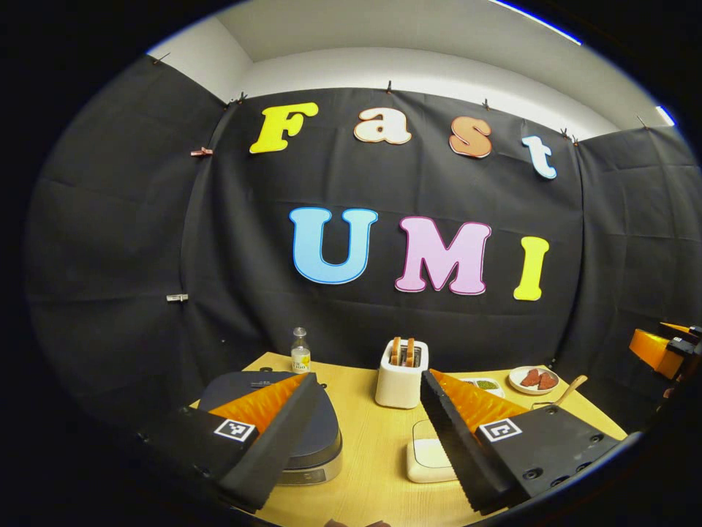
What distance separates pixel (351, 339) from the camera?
82.1cm
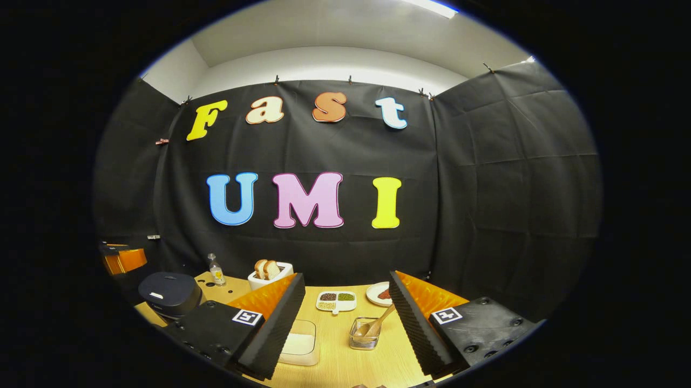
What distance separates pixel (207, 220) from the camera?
71.1cm
